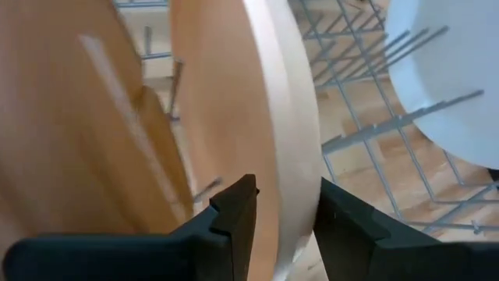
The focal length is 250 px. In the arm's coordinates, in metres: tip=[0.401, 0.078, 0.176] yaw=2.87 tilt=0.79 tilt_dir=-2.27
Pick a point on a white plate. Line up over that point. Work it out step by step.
White plate: pixel (449, 69)
Going straight down, the gripper lands at: (197, 215)
Error right in the picture ≈ 0.230 m
Error up in the picture ≈ 0.147 m
Picture right, in the arm's axes = (cos(yaw), sin(yaw)) = (cos(2.87), sin(2.87)) = (-0.963, 0.268)
Picture up, in the arm's axes = (-sin(yaw), cos(yaw)) = (-0.268, -0.963)
Move = error right × picture right + error up × picture up = 0.230 × (-0.963, 0.268) + 0.147 × (-0.268, -0.963) = (-0.261, -0.080) m
New position = tip + move = (0.401, 0.078) + (-0.261, -0.080) = (0.140, -0.002) m
Length of the move = √((-0.261)² + (-0.080)²) = 0.273 m
Lined up before moving (within 0.02 m)? 0.273 ≥ 0.02, so no
